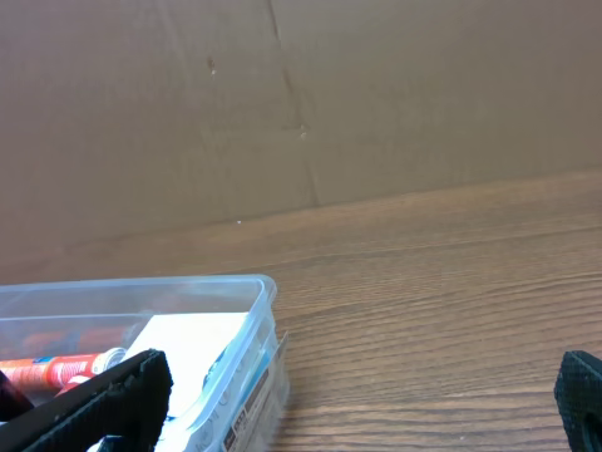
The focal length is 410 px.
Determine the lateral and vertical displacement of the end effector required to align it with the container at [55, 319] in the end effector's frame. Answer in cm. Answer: left 23.8 cm, down 12.8 cm
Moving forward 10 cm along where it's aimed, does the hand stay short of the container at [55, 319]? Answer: yes
